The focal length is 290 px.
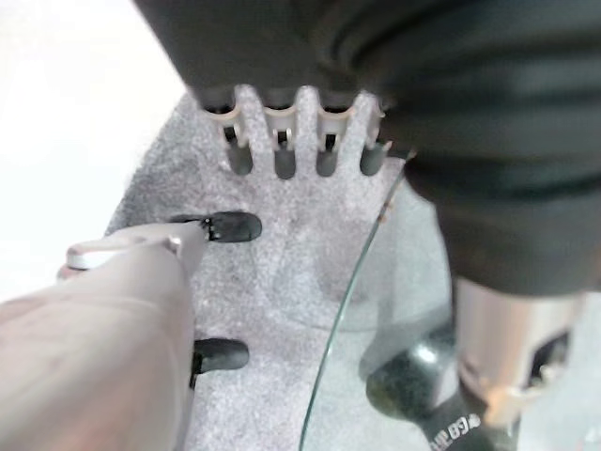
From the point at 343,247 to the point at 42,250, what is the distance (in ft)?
2.062

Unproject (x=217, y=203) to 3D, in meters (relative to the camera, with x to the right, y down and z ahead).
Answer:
(-0.193, -0.087, 0.633)

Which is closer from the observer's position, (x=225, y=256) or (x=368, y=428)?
(x=368, y=428)

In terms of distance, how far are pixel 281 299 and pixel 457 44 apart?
2.244ft

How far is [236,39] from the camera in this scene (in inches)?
2.56

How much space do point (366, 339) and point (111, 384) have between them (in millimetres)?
260

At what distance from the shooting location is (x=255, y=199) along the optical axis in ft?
2.130

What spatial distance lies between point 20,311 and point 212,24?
18.4 cm

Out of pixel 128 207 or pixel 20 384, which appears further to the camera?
pixel 128 207

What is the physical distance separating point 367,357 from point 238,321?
0.418 metres

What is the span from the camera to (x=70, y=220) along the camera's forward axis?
591 mm

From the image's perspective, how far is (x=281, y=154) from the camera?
0.163m

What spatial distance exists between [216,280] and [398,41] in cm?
66.0

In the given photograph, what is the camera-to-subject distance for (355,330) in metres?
0.332

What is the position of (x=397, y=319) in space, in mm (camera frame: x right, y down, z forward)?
(103, 87, 338)

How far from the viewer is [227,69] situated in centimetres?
7.6

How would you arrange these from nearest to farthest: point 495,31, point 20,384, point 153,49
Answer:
1. point 495,31
2. point 20,384
3. point 153,49

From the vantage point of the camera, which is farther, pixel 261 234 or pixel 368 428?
pixel 261 234

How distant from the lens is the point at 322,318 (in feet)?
2.404

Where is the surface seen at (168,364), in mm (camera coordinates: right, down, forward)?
(-82, 72, 177)

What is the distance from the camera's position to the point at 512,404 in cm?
7.9

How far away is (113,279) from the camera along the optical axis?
220mm

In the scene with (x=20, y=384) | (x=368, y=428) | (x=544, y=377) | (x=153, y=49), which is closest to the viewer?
(x=544, y=377)
